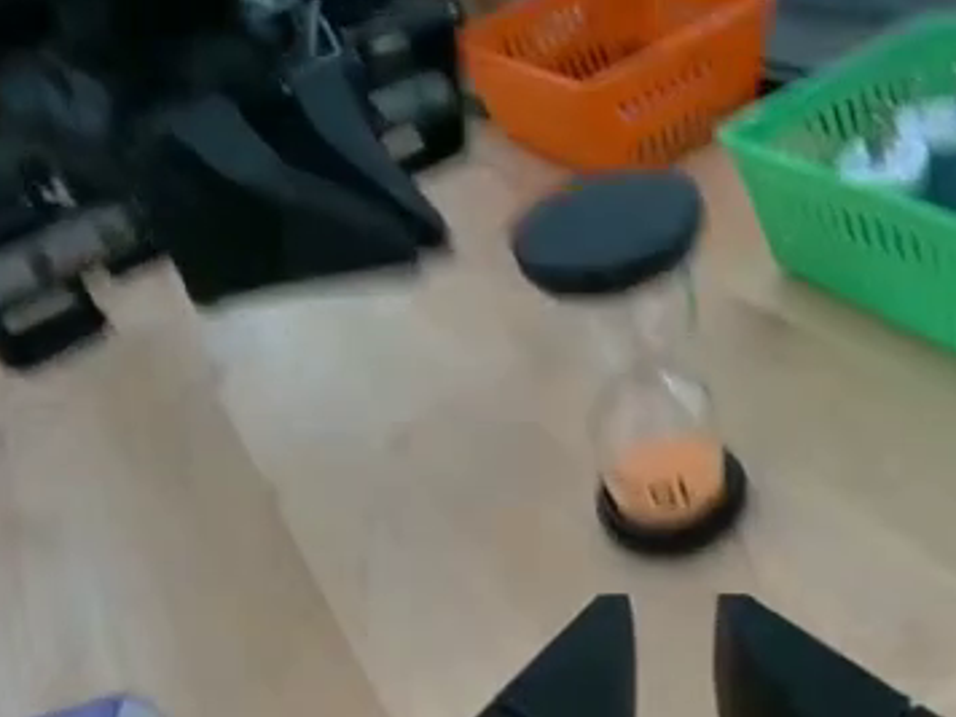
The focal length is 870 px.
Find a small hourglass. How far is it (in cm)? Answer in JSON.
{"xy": [602, 243], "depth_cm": 19.7}
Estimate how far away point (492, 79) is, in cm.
47.8
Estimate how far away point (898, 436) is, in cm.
27.2
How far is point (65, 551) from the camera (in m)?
0.34
